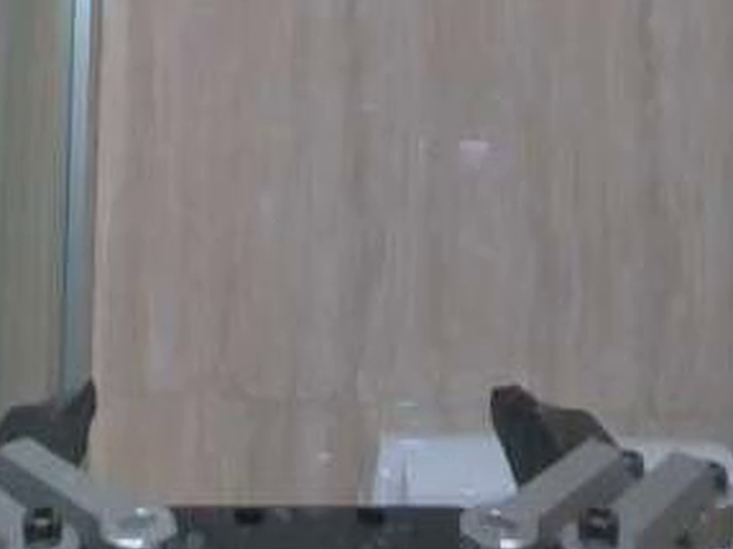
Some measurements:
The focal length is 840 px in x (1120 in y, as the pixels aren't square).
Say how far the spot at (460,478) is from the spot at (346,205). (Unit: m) 0.331 meters.
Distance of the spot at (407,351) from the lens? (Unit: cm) 107.9 centimeters.
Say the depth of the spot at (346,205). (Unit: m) 1.065 meters.
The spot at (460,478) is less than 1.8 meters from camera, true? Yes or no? Yes.
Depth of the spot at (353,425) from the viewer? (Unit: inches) 42.3 inches.
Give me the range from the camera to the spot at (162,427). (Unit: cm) 105.1 centimeters.
